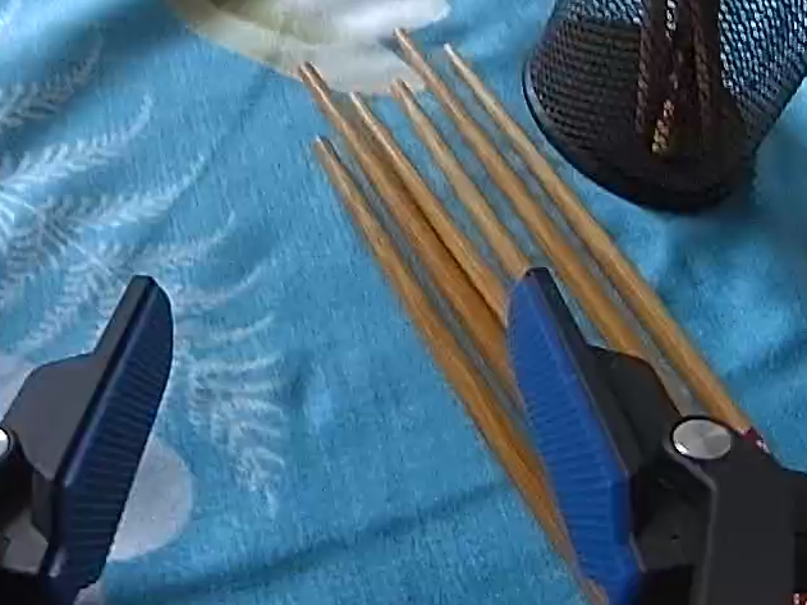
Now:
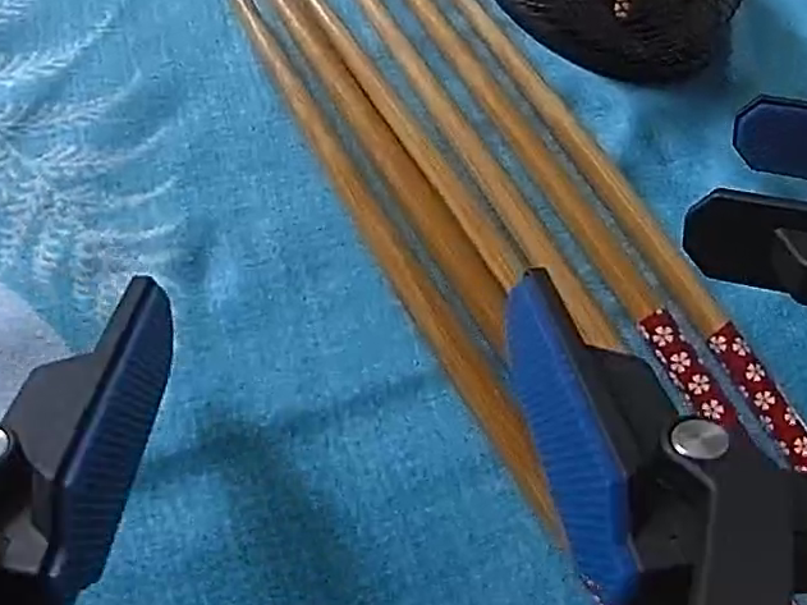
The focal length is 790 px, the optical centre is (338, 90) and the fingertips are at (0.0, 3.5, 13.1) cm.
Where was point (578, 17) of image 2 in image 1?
[620, 153]
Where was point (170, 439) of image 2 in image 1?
[281, 543]
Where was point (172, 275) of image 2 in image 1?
[275, 402]
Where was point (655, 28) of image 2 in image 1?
[689, 163]
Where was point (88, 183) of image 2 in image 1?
[195, 319]
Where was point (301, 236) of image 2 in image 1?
[385, 365]
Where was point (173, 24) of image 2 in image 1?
[260, 167]
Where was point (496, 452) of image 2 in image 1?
[552, 543]
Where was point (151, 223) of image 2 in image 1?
[254, 355]
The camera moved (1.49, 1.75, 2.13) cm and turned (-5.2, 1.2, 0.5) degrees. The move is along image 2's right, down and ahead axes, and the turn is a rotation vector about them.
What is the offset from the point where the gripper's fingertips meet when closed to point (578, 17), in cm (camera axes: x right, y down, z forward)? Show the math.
Same point in image 1: (620, 153)
Lens distortion: too large to triangulate
Depth ≈ 19.8 cm
Right of the camera ≈ 6.2 cm
Down from the camera ≈ -1.9 cm
Offset = (right, down, depth) - fingertips = (6.2, -1.9, 19.8) - (0.0, 3.5, 13.1) = (6.2, -5.4, 6.7) cm
Between the fingers? no
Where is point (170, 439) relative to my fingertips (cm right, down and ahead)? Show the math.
Same point in image 1: (281, 543)
Lens distortion: large, but it has little effect on this depth
With the camera's turn undone = (281, 543) rotated by (5.2, -1.2, -0.5) degrees = (271, 453)
Disparity in x = 271 - 170 = 101 px
Pixels from centre = 271 - 338 = -67 px
Depth = (focal length * move right - pixels from centre * move ahead) / disparity = (790 * 1.49 - (-67) * 2.13) / 101 = (1177.1 - (-142.71)) / 101 = 1319.81 / 101 = 13.1 cm
Right of the camera ≈ -3.0 cm
Down from the camera ≈ 6.3 cm
Offset = (right, down, depth) - fingertips = (-3.0, 6.3, 13.1) - (0.0, 3.5, 13.1) = (-3.0, 2.8, 0.0) cm
Between the fingers? no
